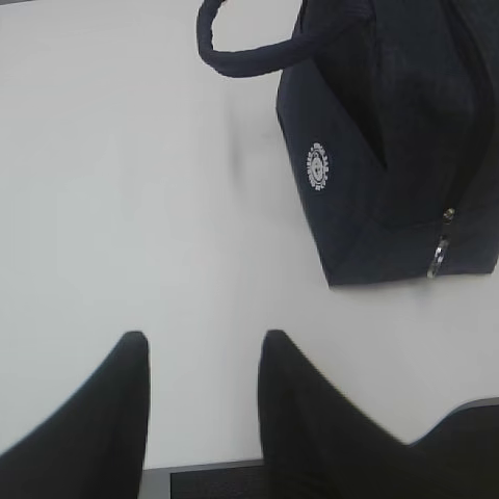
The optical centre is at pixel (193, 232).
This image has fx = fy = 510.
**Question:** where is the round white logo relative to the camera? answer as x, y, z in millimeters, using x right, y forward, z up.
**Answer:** [92, 384, 54]

